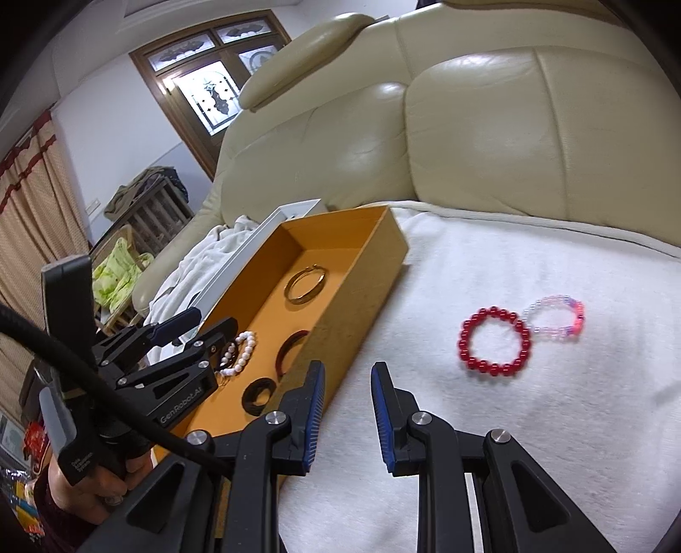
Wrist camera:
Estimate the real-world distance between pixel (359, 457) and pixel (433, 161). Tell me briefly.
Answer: Best guess: 38.1 cm.
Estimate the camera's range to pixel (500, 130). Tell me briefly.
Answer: Somewhere near 23.3 cm.
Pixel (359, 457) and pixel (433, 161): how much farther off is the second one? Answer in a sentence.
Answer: It's 16.0 cm deeper.
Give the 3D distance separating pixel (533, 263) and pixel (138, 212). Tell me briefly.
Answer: Straight line: 222.9 cm.
